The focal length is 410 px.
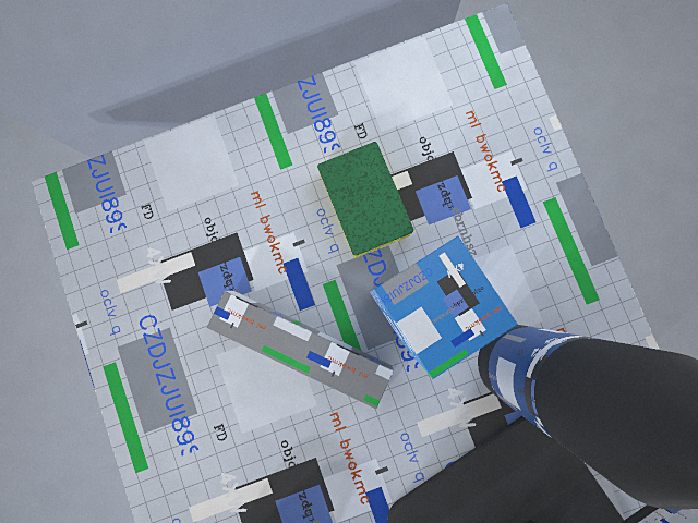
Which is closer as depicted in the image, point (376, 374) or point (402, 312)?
point (402, 312)

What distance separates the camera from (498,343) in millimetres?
422

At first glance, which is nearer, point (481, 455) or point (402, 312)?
point (402, 312)

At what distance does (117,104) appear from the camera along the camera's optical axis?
57.9 centimetres

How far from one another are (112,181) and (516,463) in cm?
57.2

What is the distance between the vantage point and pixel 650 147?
1.409 meters

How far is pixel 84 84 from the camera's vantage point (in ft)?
1.709

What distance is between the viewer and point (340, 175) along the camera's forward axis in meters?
0.460

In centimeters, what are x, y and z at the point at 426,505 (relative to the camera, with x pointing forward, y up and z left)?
(44.7, -26.6, -8.5)

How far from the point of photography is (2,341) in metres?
1.427

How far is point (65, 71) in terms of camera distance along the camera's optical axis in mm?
490

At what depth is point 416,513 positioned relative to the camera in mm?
446

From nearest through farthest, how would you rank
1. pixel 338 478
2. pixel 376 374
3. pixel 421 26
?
pixel 376 374
pixel 338 478
pixel 421 26

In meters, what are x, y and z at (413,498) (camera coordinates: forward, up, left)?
(0.448, -0.259, -0.071)

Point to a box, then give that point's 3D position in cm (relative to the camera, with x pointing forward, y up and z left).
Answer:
[301,348], at (43.9, -9.3, 5.1)

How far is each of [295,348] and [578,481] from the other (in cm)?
33.9

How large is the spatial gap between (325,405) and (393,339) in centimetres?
10.9

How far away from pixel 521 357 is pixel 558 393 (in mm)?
78

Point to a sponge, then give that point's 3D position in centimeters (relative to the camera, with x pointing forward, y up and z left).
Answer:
(365,199), at (45.7, 6.9, -1.9)
